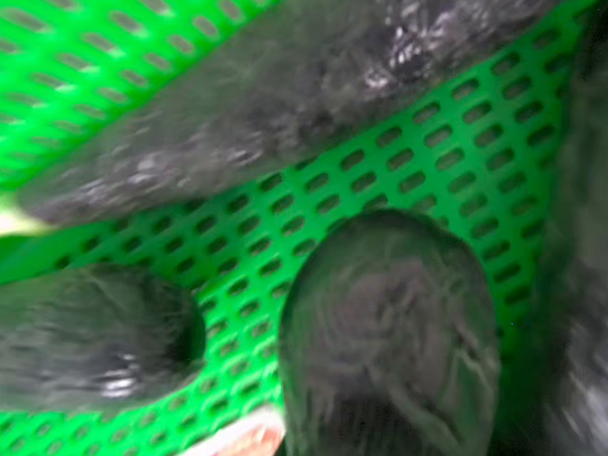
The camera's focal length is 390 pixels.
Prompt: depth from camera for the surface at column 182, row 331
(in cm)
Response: Approximately 10.4 centimeters

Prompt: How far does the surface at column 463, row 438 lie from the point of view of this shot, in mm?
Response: Approximately 59 millimeters

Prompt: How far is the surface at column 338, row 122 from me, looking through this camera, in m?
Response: Approximately 0.080 meters

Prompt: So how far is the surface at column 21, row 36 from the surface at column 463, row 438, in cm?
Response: Approximately 10.3 centimeters

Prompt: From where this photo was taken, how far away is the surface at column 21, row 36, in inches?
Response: Approximately 3.3 inches

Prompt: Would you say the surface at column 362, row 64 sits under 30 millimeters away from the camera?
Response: No

